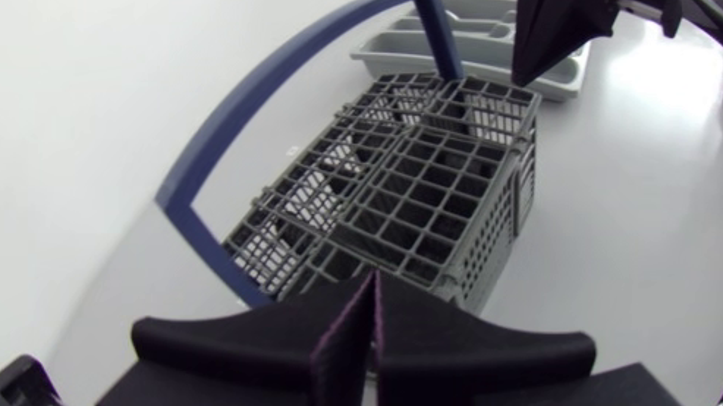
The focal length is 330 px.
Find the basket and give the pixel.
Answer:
[404,192]

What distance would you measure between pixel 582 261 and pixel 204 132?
0.28m

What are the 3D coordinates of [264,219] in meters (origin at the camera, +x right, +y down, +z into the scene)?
(-0.063, 0.011, 0.211)

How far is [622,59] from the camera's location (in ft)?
1.21

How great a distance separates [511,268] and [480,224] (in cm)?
12.2

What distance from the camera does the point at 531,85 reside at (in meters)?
0.35

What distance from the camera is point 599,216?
0.25m

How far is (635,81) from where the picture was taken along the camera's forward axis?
13.05 inches

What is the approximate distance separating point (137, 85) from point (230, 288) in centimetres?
56.7

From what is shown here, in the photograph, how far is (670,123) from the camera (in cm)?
26.8

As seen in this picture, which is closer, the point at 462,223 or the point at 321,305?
the point at 321,305

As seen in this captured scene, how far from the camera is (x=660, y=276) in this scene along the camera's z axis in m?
0.19

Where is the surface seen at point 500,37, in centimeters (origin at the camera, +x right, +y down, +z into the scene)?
(22.1, -26.8, 45.6)

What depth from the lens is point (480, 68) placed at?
1.249 feet

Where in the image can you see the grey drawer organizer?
[478,32]

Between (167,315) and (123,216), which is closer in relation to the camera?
(167,315)

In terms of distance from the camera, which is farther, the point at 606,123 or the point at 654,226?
the point at 606,123

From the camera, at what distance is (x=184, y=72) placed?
562 mm

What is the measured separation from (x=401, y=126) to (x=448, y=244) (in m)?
0.10
